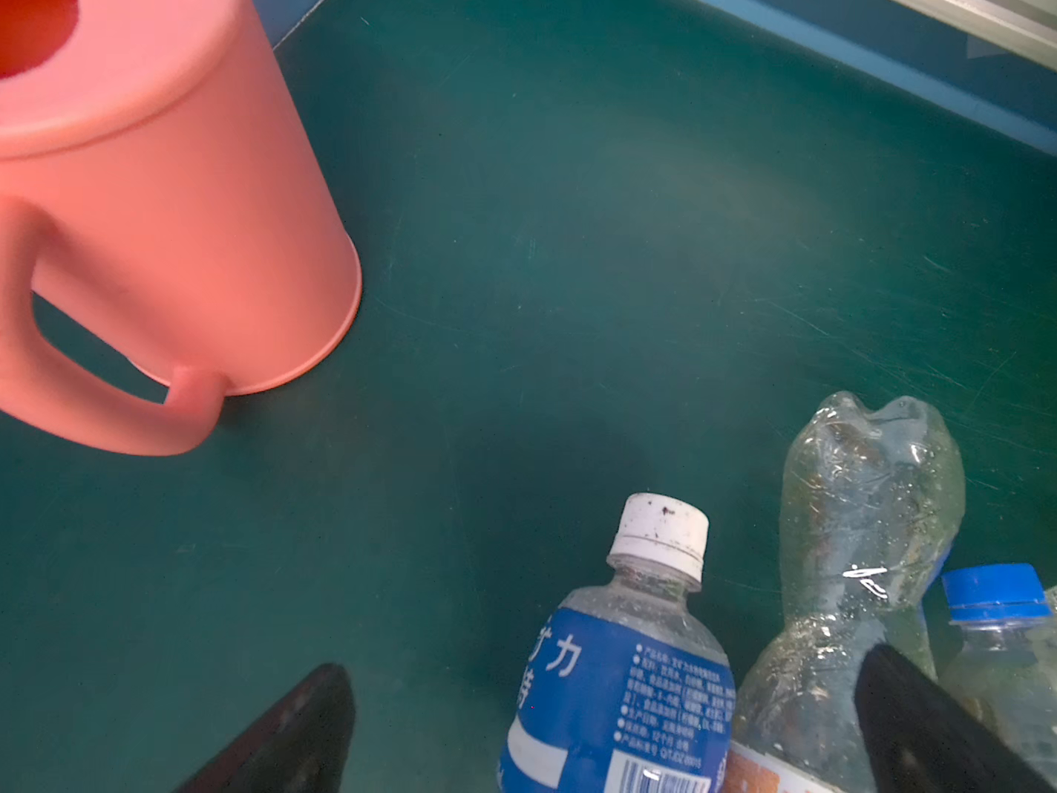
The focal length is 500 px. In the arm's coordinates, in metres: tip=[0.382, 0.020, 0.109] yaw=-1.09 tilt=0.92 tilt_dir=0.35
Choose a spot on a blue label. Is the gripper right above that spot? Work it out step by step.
Blue label: at (623, 705)
Spot straight below the gripper: (562, 660)
Offset right in the image ≈ 0.015 m
Offset up in the image ≈ -0.009 m
Image right, in the arm's axes = (cos(yaw), sin(yaw)) = (cos(-1.09), sin(-1.09)) = (0.462, -0.887)
Image up, in the arm's axes = (-sin(yaw), cos(yaw)) = (0.887, 0.462)
Move = offset right * image right + offset up * image up = 0.015 * (0.462, -0.887) + (-0.009) * (0.887, 0.462) = (-0.001, -0.017) m
New position = tip + move = (0.382, 0.020) + (-0.001, -0.017) = (0.381, 0.003) m
Distance to move = sqrt((-0.001)^2 + (-0.017)^2) = 0.017 m
Lined up (within 0.02 m)? 0.017 < 0.02, so yes
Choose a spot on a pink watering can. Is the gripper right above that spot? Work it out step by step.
Pink watering can: at (108, 169)
Spot straight below the gripper: (562, 660)
Offset right in the image ≈ -0.106 m
Offset up in the image ≈ 0.090 m
Image right, in the arm's axes = (cos(yaw), sin(yaw)) = (cos(-1.09), sin(-1.09)) = (0.462, -0.887)
Image up, in the arm's axes = (-sin(yaw), cos(yaw)) = (0.887, 0.462)
Move = offset right * image right + offset up * image up = -0.106 * (0.462, -0.887) + 0.090 * (0.887, 0.462) = (0.031, 0.136) m
New position = tip + move = (0.382, 0.020) + (0.031, 0.136) = (0.413, 0.156) m
Distance to move = sqrt(0.031^2 + 0.136^2) = 0.139 m
Lined up (within 0.02 m)? 0.139 >= 0.02, so no
